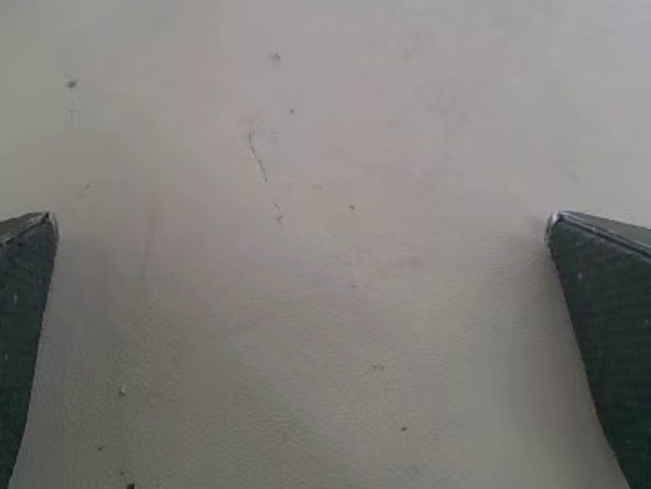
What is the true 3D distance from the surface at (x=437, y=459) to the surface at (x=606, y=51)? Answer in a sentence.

I'd say 2.9in.

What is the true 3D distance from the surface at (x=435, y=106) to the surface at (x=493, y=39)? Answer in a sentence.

I'd say 0.7in.

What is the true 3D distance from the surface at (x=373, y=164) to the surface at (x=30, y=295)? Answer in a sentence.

I'd say 2.1in.

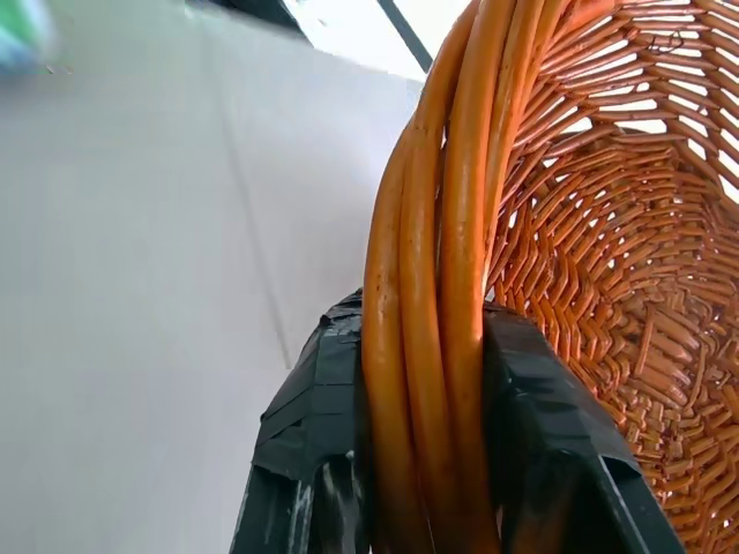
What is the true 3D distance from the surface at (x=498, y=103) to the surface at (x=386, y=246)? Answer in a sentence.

I'd say 1.2in.

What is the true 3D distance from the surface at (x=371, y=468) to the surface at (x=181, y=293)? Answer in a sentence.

I'd say 9.8in.

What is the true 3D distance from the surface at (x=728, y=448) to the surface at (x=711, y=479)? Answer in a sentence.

I'd say 0.6in.

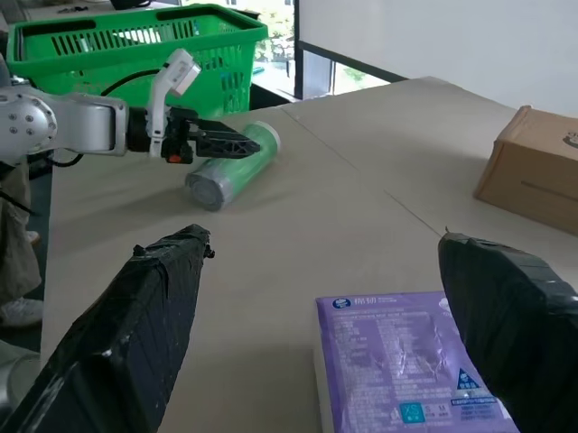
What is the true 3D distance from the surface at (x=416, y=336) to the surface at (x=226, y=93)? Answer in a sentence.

I'd say 22.3in.

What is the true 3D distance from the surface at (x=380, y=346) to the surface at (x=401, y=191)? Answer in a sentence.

I'd say 11.3in.

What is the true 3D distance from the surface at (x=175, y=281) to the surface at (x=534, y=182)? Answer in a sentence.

I'd say 17.4in.

